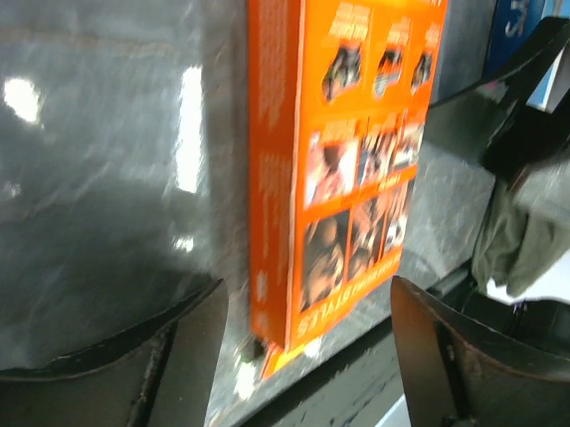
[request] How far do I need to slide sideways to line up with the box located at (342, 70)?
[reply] right: 1.2 cm
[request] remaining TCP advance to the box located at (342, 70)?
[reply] about 4.3 cm
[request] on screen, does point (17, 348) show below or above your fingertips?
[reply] below
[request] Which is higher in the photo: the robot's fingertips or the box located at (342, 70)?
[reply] the box located at (342, 70)
